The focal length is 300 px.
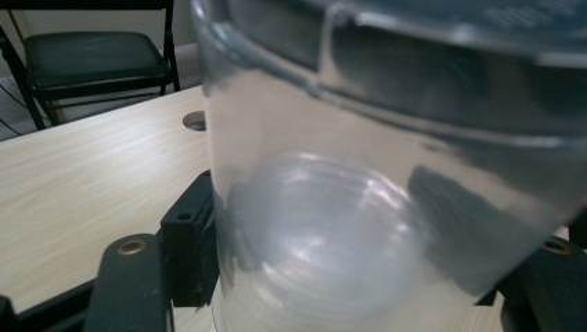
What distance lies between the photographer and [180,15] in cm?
160.3

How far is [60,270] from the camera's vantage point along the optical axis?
233 millimetres

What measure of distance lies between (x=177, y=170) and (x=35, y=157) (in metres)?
0.147

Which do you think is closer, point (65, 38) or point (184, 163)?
point (184, 163)

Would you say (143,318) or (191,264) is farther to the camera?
(191,264)

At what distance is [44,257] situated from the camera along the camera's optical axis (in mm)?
238

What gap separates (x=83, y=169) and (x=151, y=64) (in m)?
0.831

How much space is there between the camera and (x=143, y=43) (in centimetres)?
112.9

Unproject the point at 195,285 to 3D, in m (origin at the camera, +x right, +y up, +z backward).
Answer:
(-0.023, -0.028, -0.071)

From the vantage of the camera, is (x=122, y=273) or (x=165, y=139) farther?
(x=165, y=139)

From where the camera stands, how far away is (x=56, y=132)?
349 mm

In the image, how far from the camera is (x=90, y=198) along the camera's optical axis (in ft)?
0.942

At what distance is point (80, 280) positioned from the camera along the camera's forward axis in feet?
0.753

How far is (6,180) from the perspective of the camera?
0.288 m

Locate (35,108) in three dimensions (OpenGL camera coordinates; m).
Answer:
(-0.766, 0.171, -0.883)

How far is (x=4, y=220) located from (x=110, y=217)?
0.268 ft

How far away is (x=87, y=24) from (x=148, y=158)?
1.240 m
